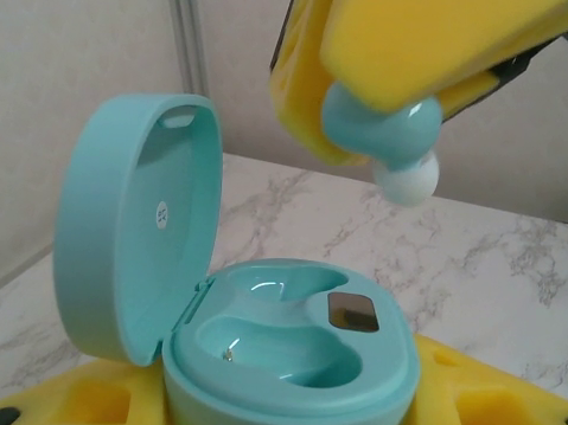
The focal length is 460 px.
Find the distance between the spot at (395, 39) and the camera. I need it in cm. Estimated at 6.8 centimetres.
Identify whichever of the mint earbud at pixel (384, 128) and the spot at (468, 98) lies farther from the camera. The spot at (468, 98), it's more distant.
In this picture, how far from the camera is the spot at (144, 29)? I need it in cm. 73.7 centimetres or so.
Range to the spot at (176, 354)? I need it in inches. Depth: 2.6 inches.
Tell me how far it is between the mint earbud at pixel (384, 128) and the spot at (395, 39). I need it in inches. I get 0.5 inches.
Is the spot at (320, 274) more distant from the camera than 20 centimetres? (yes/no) No
